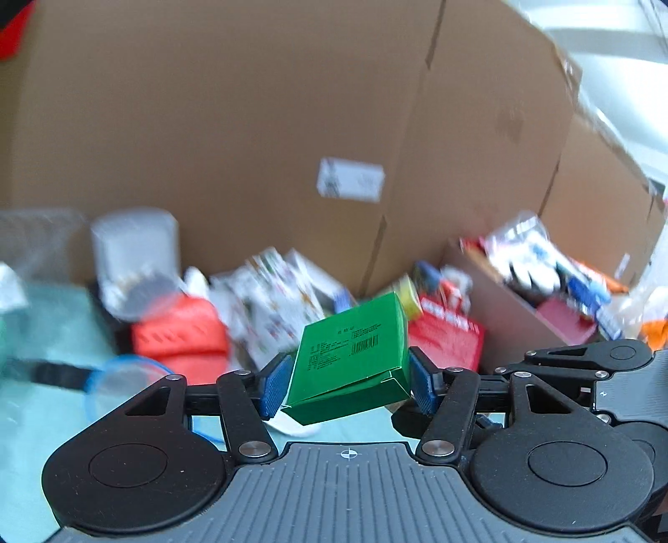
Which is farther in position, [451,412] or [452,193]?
[452,193]

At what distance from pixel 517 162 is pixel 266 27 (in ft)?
1.38

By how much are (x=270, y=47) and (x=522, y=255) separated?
0.43 metres

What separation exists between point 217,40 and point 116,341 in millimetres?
328

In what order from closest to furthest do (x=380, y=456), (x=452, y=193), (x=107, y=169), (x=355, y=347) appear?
1. (x=380, y=456)
2. (x=355, y=347)
3. (x=107, y=169)
4. (x=452, y=193)

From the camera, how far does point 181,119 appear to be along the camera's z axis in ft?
0.90

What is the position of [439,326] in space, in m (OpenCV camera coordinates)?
(0.113, 0.053, 0.365)

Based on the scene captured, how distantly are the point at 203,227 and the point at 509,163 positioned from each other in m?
0.46

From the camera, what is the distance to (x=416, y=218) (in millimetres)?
431

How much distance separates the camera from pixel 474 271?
16.10 inches

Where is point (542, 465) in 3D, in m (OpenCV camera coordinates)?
(0.041, 0.038, 0.047)

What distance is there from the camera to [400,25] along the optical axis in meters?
0.28

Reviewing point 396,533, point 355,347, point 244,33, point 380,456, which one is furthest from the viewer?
point 244,33

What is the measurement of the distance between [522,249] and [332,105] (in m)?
0.33

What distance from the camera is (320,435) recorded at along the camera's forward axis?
0.25 metres

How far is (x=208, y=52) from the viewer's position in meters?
0.24

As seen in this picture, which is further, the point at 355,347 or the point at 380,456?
the point at 355,347

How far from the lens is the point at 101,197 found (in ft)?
0.92

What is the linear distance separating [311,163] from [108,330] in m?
0.29

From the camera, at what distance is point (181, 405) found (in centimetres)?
7.5

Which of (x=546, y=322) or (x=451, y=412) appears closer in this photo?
(x=451, y=412)

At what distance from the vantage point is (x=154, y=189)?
303 millimetres

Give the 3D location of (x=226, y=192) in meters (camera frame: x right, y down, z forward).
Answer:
(-0.140, -0.105, 0.335)
